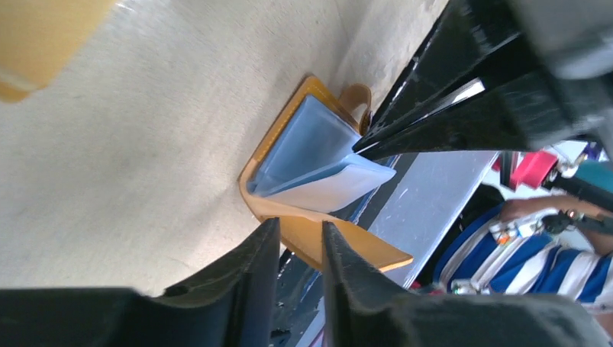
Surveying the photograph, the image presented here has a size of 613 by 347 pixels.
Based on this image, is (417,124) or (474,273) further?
(474,273)

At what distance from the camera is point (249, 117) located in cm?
17.3

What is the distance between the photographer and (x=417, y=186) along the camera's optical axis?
0.412 m

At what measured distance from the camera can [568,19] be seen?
7.9 cm

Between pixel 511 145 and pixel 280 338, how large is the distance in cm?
30.4

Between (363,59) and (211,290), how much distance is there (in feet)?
0.614

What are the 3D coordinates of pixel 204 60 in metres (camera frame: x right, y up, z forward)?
(-0.043, 0.048, 0.140)

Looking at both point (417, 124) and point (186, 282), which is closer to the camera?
point (186, 282)

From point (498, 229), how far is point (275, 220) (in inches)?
38.62

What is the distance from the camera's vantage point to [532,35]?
0.276ft

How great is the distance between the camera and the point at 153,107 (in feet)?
0.444

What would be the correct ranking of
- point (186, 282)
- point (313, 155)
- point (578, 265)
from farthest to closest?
point (578, 265), point (313, 155), point (186, 282)

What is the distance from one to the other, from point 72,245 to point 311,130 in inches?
5.13

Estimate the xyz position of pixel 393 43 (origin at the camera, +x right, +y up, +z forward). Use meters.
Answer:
(0.063, 0.093, 0.232)

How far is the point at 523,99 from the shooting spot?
90 millimetres

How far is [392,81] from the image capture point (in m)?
0.257

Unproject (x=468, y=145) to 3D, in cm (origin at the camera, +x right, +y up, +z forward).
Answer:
(6.4, 1.1, 12.7)

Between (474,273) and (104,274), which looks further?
(474,273)

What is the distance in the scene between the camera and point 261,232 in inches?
4.84

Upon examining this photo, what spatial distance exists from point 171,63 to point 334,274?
103 mm

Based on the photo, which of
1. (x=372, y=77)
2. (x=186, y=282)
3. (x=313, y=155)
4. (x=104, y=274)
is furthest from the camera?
(x=372, y=77)

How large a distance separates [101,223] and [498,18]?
0.546 feet

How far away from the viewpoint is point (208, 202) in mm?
183
